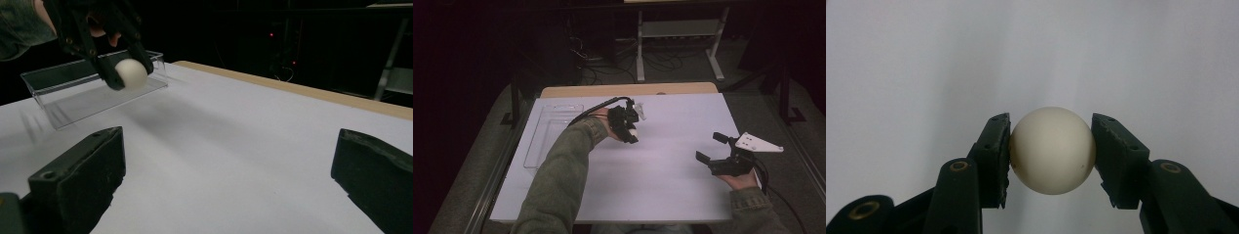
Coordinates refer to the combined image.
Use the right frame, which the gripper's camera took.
Side to side, the width of the cream-white ball @ column 1053, row 150 is about three centimetres.
The range from the camera to the cream-white ball @ column 1053, row 150 is eight centimetres.
